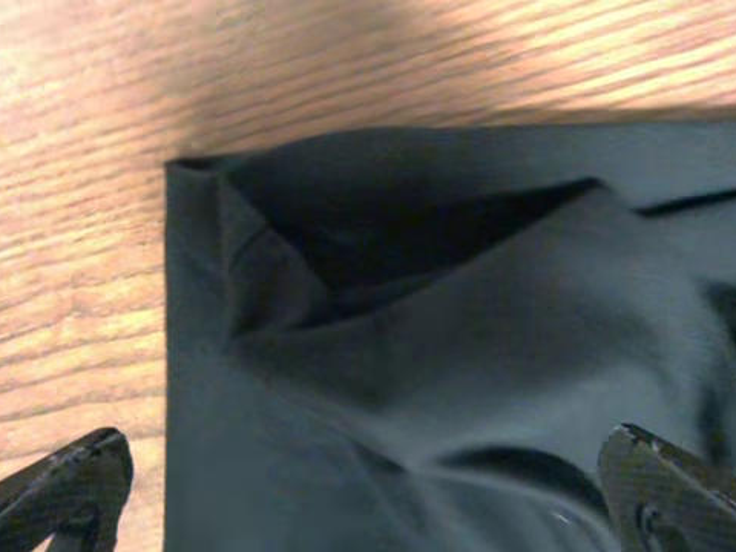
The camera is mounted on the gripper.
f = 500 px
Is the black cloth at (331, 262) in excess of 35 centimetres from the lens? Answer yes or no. no
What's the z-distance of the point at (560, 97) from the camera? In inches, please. Depth: 7.1 inches.
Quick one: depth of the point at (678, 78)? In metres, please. I'd say 0.179 metres.
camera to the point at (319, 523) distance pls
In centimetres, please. That's 17.8 centimetres.
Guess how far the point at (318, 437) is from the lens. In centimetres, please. Approximately 17.8 centimetres.
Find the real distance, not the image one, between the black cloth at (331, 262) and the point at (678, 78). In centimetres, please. Approximately 14.2 centimetres.
